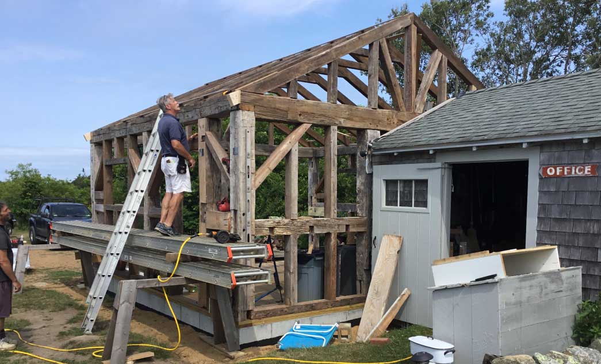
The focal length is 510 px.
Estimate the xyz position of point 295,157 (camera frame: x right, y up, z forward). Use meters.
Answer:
(-0.07, 0.38, 7.76)

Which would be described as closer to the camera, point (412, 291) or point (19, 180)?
point (412, 291)

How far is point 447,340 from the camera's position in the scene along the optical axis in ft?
19.7

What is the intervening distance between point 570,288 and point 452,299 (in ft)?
4.88

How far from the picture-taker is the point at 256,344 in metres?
7.51

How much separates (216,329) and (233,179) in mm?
2121

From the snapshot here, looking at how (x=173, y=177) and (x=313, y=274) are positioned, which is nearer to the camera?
(x=173, y=177)

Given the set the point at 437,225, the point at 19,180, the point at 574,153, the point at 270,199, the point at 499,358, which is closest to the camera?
the point at 499,358

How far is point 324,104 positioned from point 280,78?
2.96 feet

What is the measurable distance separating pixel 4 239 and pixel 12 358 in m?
1.58

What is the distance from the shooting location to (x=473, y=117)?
8203 millimetres

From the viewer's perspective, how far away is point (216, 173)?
767 cm

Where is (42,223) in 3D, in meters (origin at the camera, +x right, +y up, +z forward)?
(-9.62, -1.56, 18.88)

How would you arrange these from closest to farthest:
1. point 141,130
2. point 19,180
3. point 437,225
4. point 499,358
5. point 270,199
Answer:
point 499,358, point 437,225, point 141,130, point 270,199, point 19,180

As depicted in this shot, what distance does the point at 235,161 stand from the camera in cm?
713

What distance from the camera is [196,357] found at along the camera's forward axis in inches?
269

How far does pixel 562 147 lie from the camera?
6410 mm

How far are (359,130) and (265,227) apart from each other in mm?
2620

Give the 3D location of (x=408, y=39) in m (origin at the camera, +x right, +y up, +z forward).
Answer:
(2.03, 2.67, 9.52)

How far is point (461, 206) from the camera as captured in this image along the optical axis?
10125 millimetres

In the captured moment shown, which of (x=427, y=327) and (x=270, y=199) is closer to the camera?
(x=427, y=327)

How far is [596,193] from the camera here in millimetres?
6074

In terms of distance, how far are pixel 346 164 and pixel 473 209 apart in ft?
20.1
